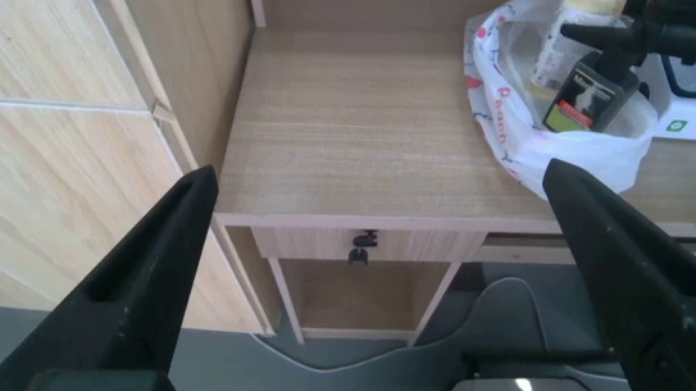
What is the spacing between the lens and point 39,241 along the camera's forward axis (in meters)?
0.66

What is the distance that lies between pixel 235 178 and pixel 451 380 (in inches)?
32.42

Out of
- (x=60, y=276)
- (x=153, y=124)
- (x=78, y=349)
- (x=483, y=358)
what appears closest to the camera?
(x=78, y=349)

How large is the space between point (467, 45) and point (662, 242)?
1.866 feet

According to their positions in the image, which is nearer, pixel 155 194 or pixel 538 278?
pixel 155 194

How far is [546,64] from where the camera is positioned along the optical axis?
53.6cm

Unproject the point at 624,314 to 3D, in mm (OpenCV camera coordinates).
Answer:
(59, 25, 92)

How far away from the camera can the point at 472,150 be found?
52.3 centimetres

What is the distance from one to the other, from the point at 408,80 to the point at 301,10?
0.22m

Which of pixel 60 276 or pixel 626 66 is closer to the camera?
pixel 626 66

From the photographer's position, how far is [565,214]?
11.8 cm

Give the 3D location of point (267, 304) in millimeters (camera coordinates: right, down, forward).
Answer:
(-178, 240, 935)

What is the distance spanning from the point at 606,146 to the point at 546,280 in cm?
88.5

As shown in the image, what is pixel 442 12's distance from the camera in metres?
0.68

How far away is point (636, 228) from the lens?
98 mm

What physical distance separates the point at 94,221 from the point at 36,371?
0.60 metres

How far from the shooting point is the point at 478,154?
1.710ft

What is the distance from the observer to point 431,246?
0.55m

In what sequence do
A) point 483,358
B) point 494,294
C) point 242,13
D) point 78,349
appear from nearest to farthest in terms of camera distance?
point 78,349 → point 242,13 → point 483,358 → point 494,294

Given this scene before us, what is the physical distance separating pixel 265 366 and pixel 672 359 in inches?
42.68

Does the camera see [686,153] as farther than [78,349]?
Yes

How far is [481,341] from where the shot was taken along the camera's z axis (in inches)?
43.20

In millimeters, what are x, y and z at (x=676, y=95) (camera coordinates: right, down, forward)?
(384, -117, 507)
